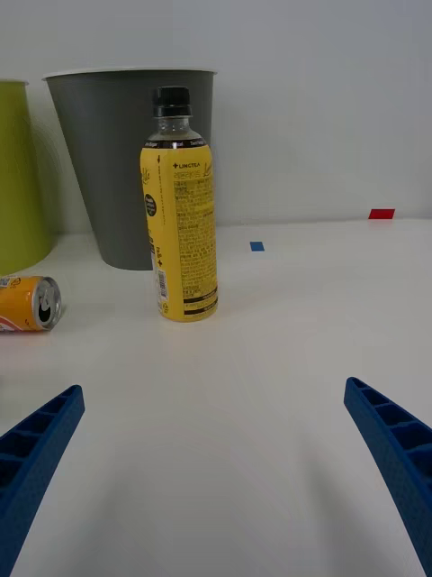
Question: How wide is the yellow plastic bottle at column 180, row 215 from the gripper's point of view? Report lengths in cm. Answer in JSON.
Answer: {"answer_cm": 6.0}

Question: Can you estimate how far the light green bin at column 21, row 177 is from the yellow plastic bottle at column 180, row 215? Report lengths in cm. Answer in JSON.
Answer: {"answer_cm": 28.5}

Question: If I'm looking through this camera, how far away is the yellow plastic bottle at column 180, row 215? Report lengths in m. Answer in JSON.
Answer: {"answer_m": 0.302}

